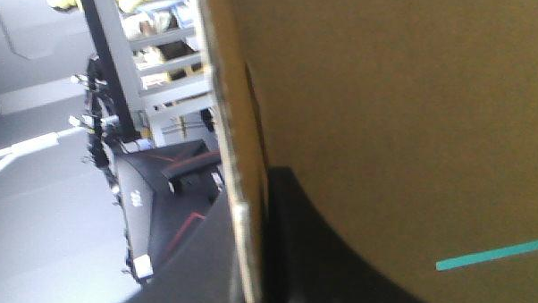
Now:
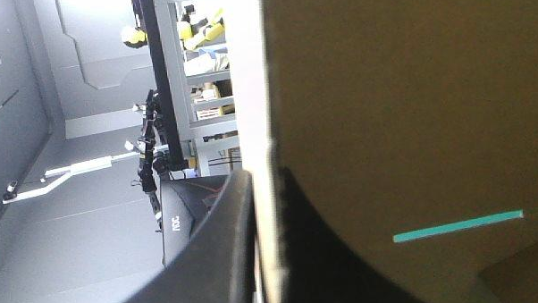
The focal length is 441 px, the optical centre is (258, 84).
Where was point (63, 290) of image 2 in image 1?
[20, 272]
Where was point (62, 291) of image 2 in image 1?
[20, 273]
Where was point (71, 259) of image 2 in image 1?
[24, 240]
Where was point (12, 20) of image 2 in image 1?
out of view
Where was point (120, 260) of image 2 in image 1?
[77, 234]
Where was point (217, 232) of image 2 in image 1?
on the gripper
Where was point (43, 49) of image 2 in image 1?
out of view
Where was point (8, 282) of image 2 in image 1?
out of view
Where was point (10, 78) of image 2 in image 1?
out of view
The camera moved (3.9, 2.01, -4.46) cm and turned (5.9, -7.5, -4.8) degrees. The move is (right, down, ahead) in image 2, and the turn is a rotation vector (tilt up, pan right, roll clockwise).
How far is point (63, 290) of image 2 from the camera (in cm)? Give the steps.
In image 1: (20, 272)
Lens distortion: small
With the camera's turn undone = (20, 272) rotated by (-5.9, 7.5, 4.8) degrees = (65, 296)
Parallax in y = 296 − 290 = 6 px, too small to triangulate
Depth ≈ 312.9 cm
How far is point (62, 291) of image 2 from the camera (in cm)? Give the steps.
In image 1: (20, 273)
Lens distortion: small
With the camera's turn undone = (20, 273) rotated by (-5.9, 7.5, 4.8) degrees = (65, 297)
Parallax in y = 297 − 291 = 6 px, too small to triangulate
Depth ≈ 312.2 cm
